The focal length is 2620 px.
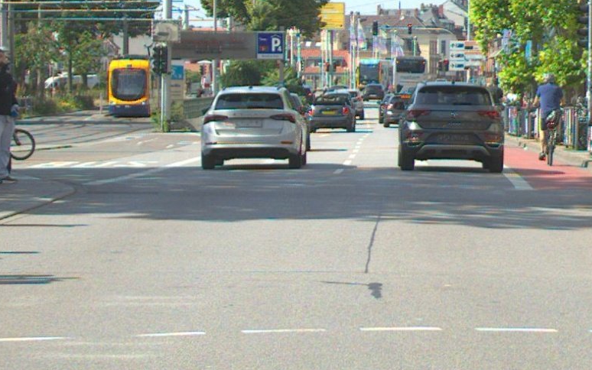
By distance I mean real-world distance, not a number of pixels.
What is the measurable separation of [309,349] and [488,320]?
2.12 metres

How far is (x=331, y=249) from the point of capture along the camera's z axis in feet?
72.9

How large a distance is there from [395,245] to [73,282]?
16.6 feet

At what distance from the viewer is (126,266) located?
2018cm

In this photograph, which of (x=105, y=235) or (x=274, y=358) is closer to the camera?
(x=274, y=358)

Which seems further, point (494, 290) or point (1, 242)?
point (1, 242)

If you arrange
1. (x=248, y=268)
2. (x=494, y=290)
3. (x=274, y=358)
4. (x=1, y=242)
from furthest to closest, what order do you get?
1. (x=1, y=242)
2. (x=248, y=268)
3. (x=494, y=290)
4. (x=274, y=358)

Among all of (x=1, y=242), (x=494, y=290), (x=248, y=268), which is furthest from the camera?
(x=1, y=242)

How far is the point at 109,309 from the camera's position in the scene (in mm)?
16638

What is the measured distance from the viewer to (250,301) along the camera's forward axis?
17085 mm

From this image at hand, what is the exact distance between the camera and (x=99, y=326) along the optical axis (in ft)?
51.1

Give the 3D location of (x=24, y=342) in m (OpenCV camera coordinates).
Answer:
(-1.51, 0.87, 14.72)

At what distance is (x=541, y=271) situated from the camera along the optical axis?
20.4 meters

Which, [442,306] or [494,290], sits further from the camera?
[494,290]

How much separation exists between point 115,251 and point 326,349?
793cm

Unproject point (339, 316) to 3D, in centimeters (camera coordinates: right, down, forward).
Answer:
(27, 80, 1609)

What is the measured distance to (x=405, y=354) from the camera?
1403 centimetres

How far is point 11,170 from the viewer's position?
35.7 metres

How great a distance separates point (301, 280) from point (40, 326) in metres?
3.36

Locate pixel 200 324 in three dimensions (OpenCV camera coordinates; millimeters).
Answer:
(-560, 817, 15560)

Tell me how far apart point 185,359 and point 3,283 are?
196 inches

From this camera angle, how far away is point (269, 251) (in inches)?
863

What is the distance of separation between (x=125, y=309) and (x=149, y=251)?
5354 mm
